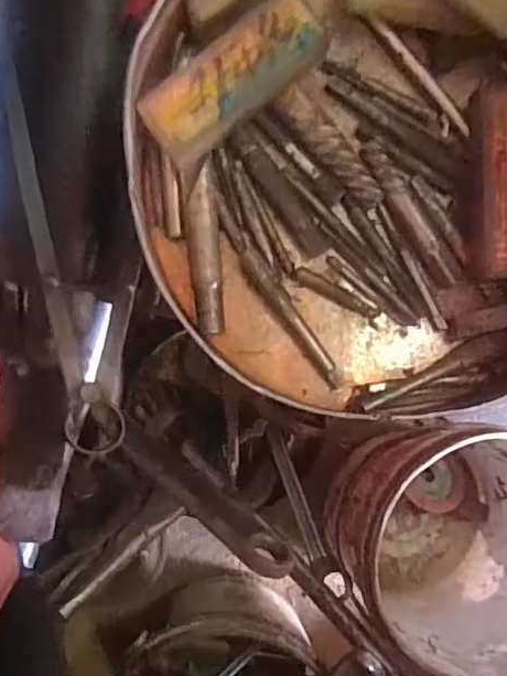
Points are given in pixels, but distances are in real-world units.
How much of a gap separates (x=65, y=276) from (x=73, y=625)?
1.536 feet

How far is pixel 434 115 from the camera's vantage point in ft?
0.926

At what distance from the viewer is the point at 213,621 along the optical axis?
47.0 cm

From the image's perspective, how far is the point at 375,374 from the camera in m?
0.281

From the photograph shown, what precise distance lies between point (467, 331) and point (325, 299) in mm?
64

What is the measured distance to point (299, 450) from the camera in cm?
57.3

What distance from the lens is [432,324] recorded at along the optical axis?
0.918ft

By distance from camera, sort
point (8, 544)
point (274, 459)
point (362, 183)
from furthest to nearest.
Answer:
point (274, 459)
point (362, 183)
point (8, 544)

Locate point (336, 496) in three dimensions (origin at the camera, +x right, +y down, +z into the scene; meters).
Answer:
(0.075, 0.145, 0.550)

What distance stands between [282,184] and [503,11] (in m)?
0.101

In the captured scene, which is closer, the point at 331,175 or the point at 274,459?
the point at 331,175

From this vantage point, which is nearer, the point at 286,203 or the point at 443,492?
the point at 286,203

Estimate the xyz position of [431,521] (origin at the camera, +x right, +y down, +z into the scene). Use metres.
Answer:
(0.188, 0.196, 0.645)

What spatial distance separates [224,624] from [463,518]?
1.000ft

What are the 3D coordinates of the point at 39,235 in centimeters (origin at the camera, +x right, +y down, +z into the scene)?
(-9.9, -4.5, 29.3)

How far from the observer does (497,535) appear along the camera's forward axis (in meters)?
0.610

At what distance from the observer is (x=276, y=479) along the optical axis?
1.869 feet

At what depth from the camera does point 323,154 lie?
27.4cm

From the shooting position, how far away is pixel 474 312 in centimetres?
28.0

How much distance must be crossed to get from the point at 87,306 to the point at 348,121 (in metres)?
0.148

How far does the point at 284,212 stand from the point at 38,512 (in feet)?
0.530

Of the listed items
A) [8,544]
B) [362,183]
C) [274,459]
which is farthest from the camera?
[274,459]

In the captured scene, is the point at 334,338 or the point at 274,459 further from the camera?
the point at 274,459
